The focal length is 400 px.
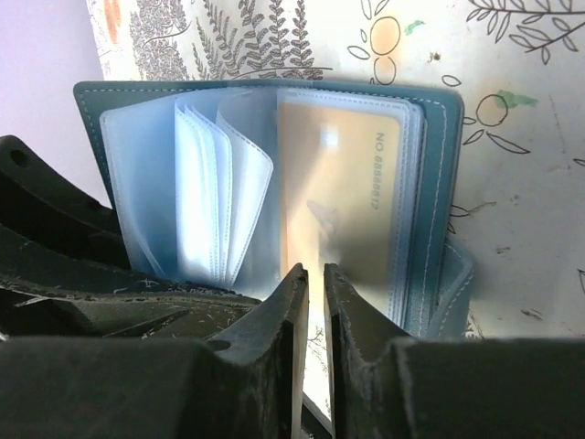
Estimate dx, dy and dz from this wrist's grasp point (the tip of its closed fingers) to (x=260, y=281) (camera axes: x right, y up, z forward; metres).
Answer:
(-0.023, -0.007, 0.026)

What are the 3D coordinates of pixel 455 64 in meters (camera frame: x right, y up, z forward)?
(0.043, 0.041, 0.102)

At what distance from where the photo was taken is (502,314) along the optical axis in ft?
0.354

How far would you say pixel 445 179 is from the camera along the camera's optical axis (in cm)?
11.1

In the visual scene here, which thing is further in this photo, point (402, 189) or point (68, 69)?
point (68, 69)

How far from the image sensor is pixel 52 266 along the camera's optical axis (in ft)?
0.450

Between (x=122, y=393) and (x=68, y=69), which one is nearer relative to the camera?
(x=122, y=393)

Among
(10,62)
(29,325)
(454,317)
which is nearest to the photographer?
(454,317)

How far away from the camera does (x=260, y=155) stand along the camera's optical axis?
0.132m

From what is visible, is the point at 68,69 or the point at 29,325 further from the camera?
the point at 68,69

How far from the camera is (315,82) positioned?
15.0cm

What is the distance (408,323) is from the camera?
0.442ft

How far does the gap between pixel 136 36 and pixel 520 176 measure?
0.351m

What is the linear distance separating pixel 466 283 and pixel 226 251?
0.284ft

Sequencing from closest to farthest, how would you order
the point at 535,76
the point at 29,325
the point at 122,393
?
the point at 122,393
the point at 535,76
the point at 29,325

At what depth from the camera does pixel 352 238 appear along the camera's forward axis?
144 mm

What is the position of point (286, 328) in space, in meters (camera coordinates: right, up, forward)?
(-0.001, -0.026, 0.094)

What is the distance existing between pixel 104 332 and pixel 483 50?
0.533 ft

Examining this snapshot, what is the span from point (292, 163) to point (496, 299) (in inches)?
3.51

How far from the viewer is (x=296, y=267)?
149 millimetres

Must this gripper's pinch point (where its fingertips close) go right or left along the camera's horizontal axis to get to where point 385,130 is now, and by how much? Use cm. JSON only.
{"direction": "right", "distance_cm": 2.0}

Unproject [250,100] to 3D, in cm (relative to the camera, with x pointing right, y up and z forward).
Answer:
(-1.6, 4.5, 15.3)

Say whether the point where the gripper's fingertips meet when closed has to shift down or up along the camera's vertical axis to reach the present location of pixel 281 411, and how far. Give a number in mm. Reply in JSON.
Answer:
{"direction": "down", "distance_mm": 23}

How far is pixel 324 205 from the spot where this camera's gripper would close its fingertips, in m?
0.026

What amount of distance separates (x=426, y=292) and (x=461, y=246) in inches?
0.81

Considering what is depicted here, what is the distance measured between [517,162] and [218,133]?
90 mm

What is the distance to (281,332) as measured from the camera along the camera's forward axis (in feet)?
0.279
